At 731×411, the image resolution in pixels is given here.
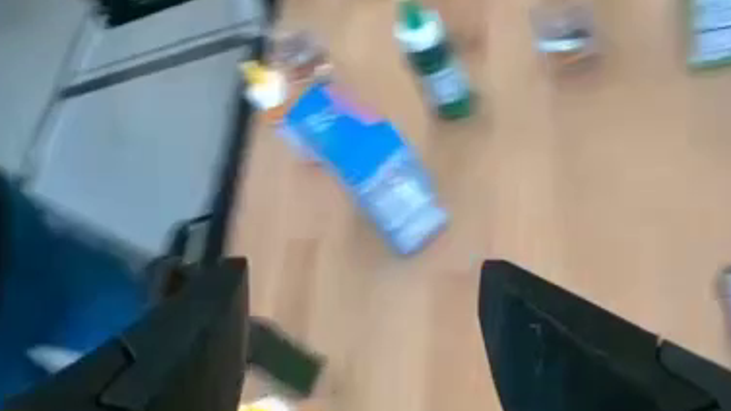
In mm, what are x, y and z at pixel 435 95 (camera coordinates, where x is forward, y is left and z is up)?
(493, -53, 86)

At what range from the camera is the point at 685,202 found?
41.2 centimetres

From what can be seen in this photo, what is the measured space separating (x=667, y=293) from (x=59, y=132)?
7.910 feet

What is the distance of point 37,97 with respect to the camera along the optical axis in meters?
2.562

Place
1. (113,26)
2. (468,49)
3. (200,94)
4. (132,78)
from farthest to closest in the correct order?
(132,78)
(200,94)
(113,26)
(468,49)

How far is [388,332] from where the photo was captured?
0.449m

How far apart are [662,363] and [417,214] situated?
14.67 inches

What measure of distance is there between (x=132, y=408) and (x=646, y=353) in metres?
0.056

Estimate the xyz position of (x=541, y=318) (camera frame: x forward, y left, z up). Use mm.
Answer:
(85, -23, -15)

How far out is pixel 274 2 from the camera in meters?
0.707

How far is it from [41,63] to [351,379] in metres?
2.799

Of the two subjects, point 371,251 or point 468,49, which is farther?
point 468,49

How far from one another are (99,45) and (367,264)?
8.080 feet

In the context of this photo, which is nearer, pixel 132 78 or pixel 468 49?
pixel 468 49

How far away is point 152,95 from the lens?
2.211 metres

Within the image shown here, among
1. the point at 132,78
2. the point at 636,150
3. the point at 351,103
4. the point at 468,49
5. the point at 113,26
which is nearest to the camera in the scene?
the point at 351,103

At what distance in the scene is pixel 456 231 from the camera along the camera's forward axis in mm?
467

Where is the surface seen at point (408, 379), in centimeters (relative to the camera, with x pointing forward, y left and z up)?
(42.6, -2.7, -11.5)

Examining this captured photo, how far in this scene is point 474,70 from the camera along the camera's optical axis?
0.536 metres

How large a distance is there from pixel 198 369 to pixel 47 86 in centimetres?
289.3

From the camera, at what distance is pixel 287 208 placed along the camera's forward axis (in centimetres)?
54.6

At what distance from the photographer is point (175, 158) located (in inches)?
77.88

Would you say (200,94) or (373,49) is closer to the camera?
(373,49)
